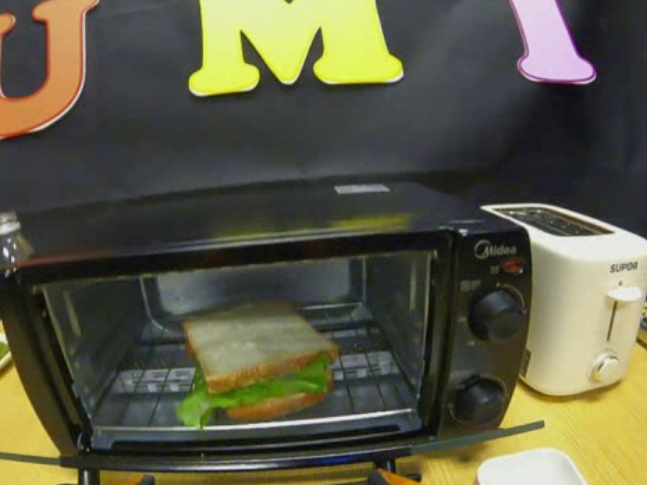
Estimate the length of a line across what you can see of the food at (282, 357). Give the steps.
True size ≈ 9.6 cm
Edges: (198, 368), (339, 351)
Size in the image = sqrt((339 - 198)^2 + (368 - 351)^2) = 142 px
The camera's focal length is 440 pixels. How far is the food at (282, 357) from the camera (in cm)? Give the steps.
Distance = focal length * true size / size in the image = 440 * 9.6 / 142 = 29.7 cm
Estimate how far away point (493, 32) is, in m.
0.536
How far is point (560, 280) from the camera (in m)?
0.287
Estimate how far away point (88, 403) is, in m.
0.297
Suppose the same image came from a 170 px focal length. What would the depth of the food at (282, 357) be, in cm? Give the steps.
Distance = focal length * true size / size in the image = 170 * 9.6 / 142 = 11.5 cm
